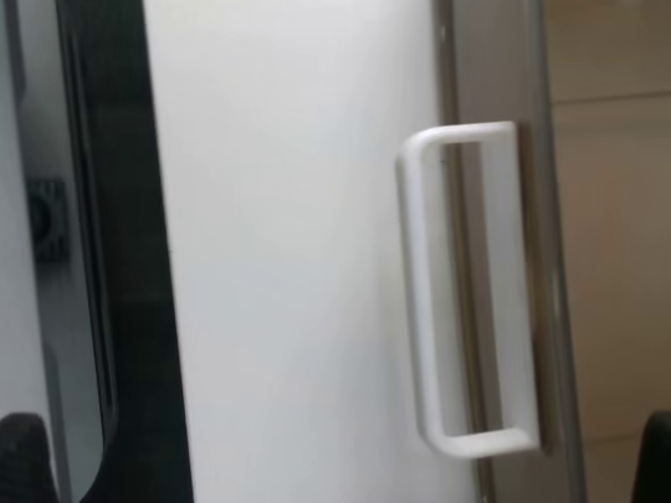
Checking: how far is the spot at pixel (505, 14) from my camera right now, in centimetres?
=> 22.5 centimetres
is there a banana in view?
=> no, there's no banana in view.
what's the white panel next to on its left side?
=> it's next to a dark, narrow gap.
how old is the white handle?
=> can't tell from the photo
